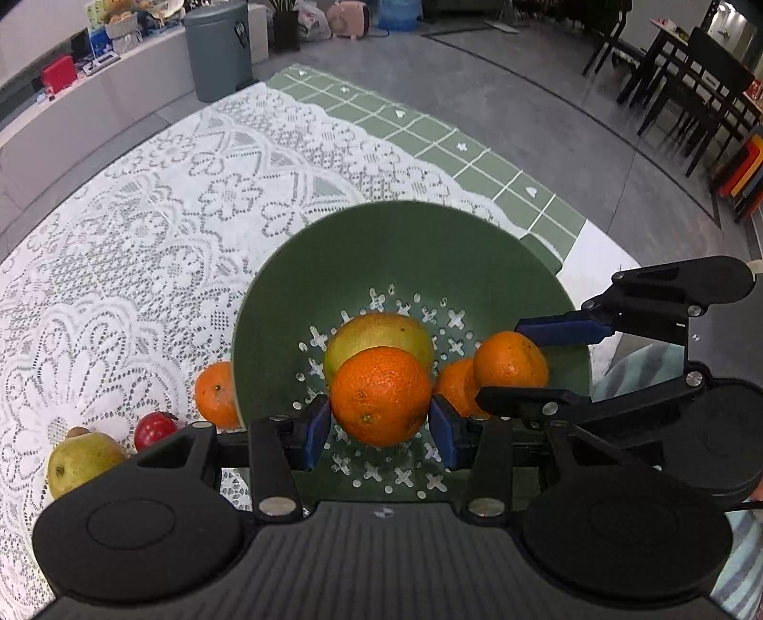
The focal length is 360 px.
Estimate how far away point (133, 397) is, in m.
0.215
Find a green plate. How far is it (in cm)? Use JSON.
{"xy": [433, 263], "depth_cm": 25.2}
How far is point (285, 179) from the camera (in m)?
0.330
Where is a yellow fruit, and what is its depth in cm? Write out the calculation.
Location: (372, 330)
Edge pixels: (325, 353), (431, 339)
Apparent size = sqrt((431 - 325)**2 + (353 - 339)**2) = 107 px
Real size ~ 6.3 cm
Distance = focal length * real size / apparent size = 360 * 6.3 / 107 = 21.2 cm
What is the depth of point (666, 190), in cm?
122.8
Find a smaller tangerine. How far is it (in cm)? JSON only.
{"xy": [213, 390], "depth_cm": 19.4}
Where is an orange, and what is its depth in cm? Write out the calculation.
Location: (380, 390)
Edge pixels: (337, 373), (426, 417)
Apparent size = sqrt((426 - 337)**2 + (417 - 373)**2) = 99 px
Real size ~ 4.2 cm
Distance = focal length * real size / apparent size = 360 * 4.2 / 99 = 15.3 cm
